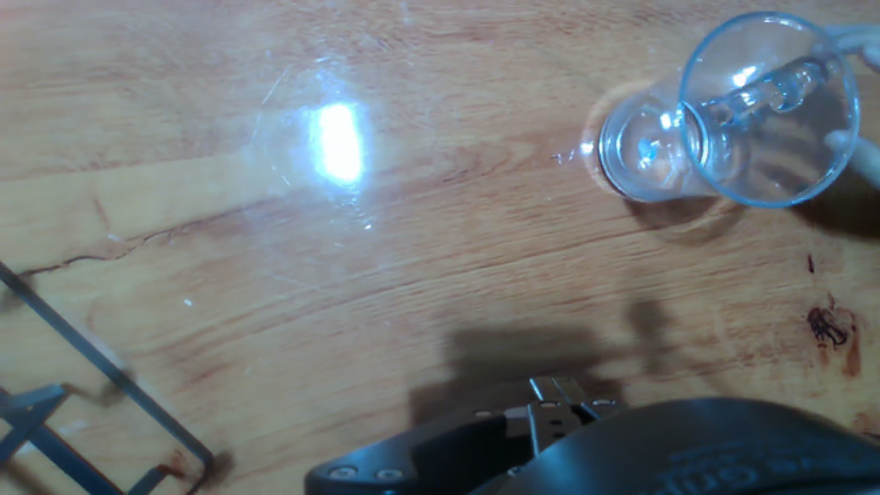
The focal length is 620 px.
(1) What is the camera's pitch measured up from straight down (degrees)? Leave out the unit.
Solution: 5
